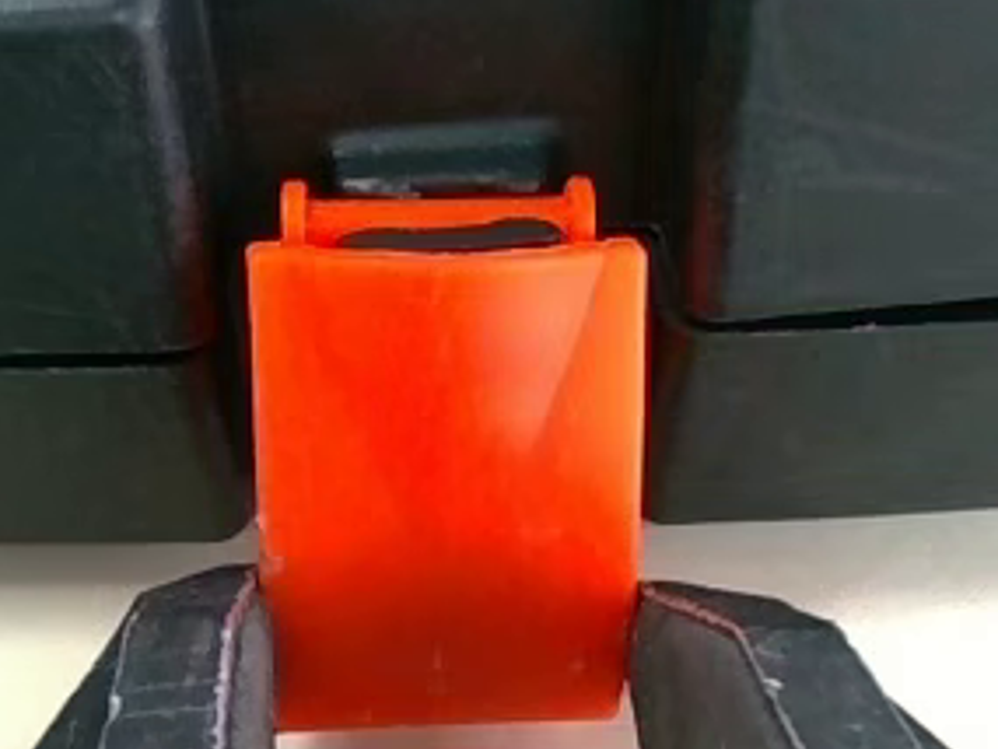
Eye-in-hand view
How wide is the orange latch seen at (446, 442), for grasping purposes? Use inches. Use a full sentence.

The breadth of the orange latch seen at (446, 442) is about 1.1in.

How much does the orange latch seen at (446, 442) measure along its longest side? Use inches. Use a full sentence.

The object referred to as the orange latch seen at (446, 442) is roughly 1.5in long.

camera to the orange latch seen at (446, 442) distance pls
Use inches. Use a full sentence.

Relative to the camera, the orange latch seen at (446, 442) sits at a depth of 3.7in.

